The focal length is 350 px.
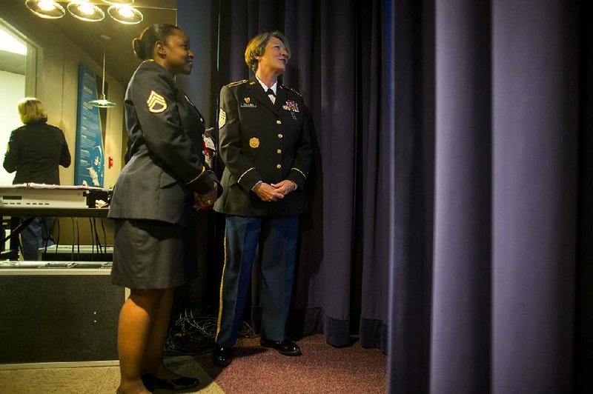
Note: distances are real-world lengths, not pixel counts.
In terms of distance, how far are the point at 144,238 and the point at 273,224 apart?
686 mm

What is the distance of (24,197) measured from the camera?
1638mm

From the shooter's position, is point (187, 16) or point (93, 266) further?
point (187, 16)

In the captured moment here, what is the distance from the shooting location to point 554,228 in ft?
2.17

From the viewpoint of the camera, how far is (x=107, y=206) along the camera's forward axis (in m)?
1.66

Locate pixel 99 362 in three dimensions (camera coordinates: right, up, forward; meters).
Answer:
(-0.84, -0.71, 1.51)

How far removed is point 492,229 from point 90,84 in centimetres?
432

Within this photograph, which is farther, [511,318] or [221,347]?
[221,347]

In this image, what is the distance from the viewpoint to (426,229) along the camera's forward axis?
30.4 inches

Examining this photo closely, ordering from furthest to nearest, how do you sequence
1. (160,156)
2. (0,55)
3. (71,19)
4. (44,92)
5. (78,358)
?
(0,55), (44,92), (71,19), (78,358), (160,156)

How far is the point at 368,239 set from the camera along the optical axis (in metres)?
1.83

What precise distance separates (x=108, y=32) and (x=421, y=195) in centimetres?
313

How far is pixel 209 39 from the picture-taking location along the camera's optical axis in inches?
85.1

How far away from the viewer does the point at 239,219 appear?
1667mm

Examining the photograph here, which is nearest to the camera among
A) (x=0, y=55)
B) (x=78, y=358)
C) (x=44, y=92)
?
(x=78, y=358)

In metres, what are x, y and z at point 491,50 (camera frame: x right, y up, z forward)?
(0.38, 0.28, 0.68)

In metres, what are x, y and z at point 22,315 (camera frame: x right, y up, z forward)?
(-1.15, -0.50, 1.48)

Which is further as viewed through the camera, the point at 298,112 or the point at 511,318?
the point at 298,112

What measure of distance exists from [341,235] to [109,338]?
1158 mm

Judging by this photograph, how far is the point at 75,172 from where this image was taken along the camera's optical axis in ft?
11.8

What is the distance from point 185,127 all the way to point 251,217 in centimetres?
56

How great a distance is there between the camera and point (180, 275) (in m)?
1.20

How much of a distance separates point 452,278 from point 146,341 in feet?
3.32
